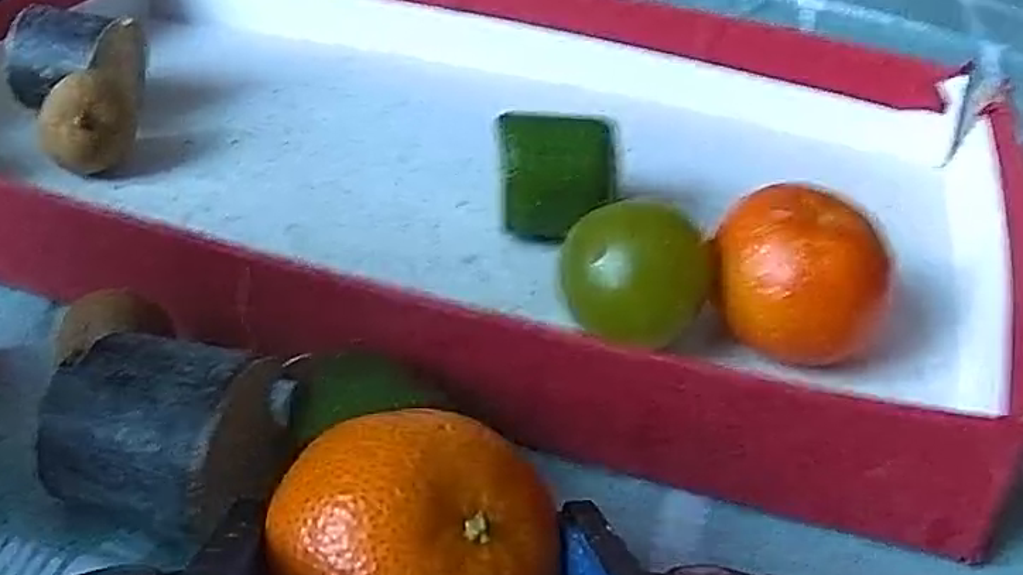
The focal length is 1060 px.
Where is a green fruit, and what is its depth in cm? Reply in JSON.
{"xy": [632, 264], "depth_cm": 22.2}
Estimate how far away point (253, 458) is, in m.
0.178
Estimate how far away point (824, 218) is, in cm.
22.5
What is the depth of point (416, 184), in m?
0.298
